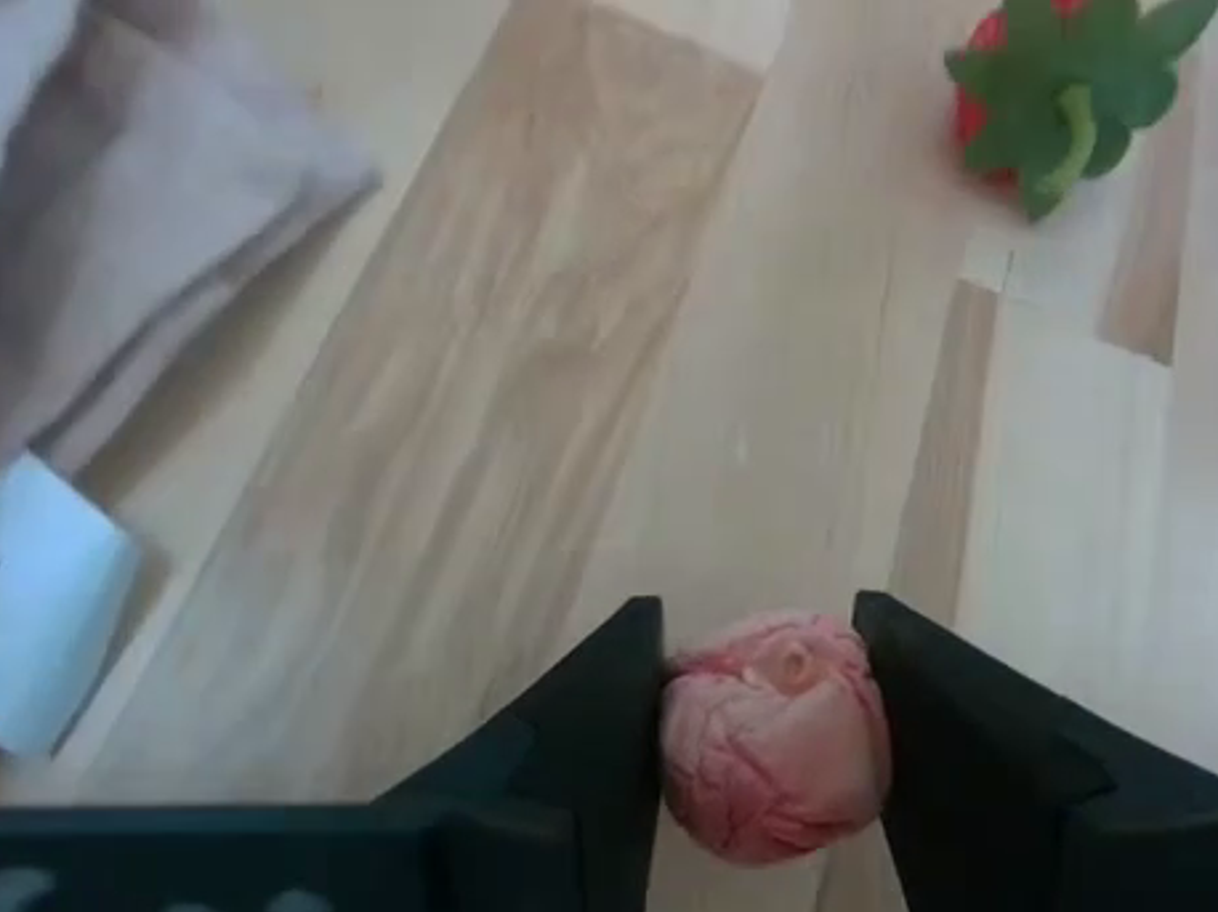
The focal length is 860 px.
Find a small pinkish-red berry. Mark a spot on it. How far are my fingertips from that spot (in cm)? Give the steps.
Where the fingertips would meet: at (756, 635), depth ≈ 11.0 cm
Small pinkish-red berry: at (777, 769), depth ≈ 8.4 cm
Forward = object depth − fingertip depth = 8.4 − 11.0 = -2.6 cm
Right of the fingertips ≈ 0.0 cm
Down from the fingertips ≈ 0.9 cm
Distance = √(forward² + right² + down²) = √((-2.6)² + 0.0² + 0.9²) = 2.8 cm
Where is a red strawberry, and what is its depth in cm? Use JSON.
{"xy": [1054, 75], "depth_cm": 13.9}
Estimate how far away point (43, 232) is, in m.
0.102
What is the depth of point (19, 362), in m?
0.099
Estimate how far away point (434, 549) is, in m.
0.117
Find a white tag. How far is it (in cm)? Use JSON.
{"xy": [1, 596], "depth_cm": 9.5}
